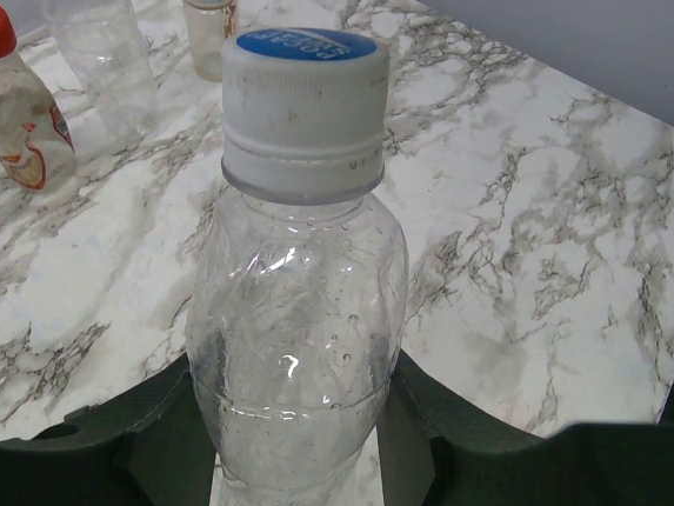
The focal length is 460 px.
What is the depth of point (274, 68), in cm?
6.9
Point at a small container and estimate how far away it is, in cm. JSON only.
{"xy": [211, 31], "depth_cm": 44.3}
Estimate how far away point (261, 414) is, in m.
0.10
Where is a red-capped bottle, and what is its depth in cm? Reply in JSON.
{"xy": [9, 112], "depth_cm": 34.0}
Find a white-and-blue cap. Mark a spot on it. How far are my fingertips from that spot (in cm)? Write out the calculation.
Where the fingertips would meet: at (299, 346), depth ≈ 14.9 cm
White-and-blue cap: at (304, 106), depth ≈ 7.1 cm
Ahead = object depth - fingertip depth = 7.1 - 14.9 = -7.8 cm
Right of the fingertips ≈ 0.4 cm
Down from the fingertips ≈ -4.7 cm
Distance = sqrt(ahead^2 + right^2 + down^2) = sqrt((-7.8)^2 + 0.4^2 + (-4.7)^2) = 9.1 cm
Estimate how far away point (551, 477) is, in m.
0.04
